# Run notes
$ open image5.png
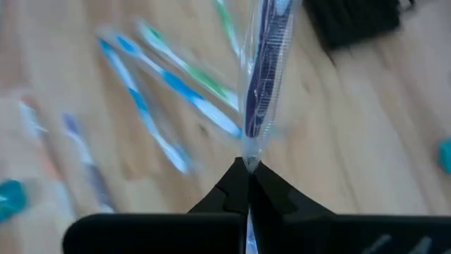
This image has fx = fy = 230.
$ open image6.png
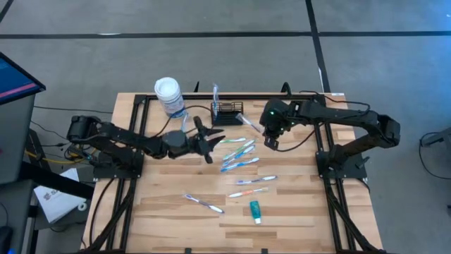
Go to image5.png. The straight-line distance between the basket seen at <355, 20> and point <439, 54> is 0.091 m.
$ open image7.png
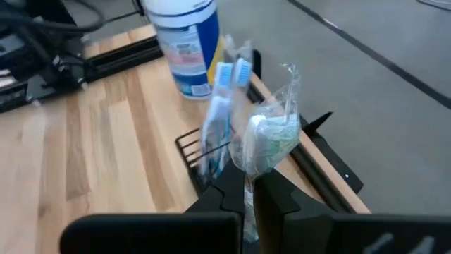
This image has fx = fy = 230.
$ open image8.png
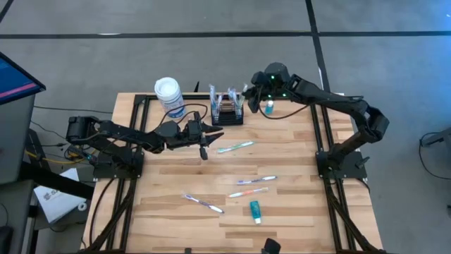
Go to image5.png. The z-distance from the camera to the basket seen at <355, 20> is 0.229 m.
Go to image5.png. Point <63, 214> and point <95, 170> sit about 0.061 m from each other.
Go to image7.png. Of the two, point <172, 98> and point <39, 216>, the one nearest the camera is point <39, 216>.
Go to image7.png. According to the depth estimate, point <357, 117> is 1.440 m from the camera.
